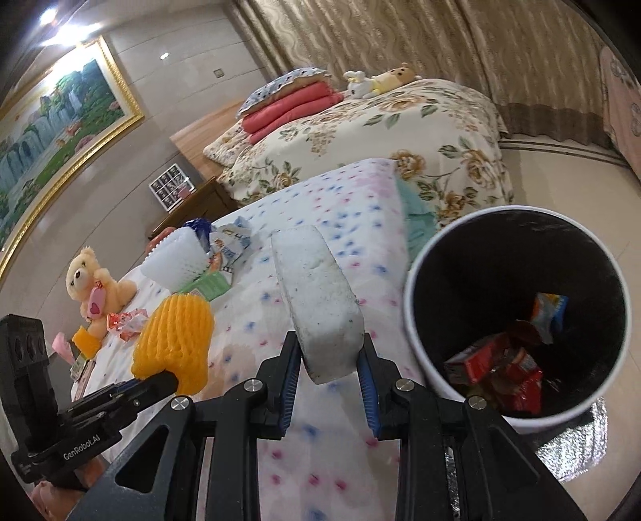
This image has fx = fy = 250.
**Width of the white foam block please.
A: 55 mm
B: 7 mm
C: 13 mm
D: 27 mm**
D

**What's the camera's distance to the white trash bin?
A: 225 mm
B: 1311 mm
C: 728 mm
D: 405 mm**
A

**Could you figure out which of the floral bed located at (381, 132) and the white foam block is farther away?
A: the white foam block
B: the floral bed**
B

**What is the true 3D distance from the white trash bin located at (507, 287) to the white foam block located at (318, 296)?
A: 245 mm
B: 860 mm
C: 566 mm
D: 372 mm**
A

